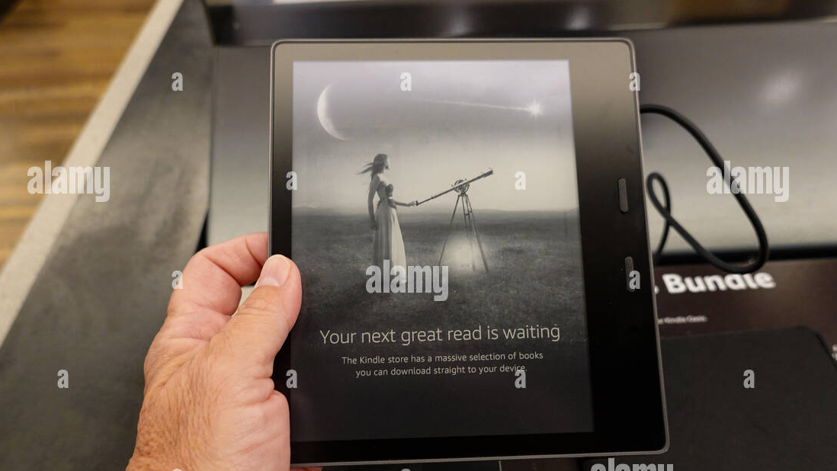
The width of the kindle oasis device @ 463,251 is 5.1in.
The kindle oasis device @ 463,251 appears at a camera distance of 10.7in.
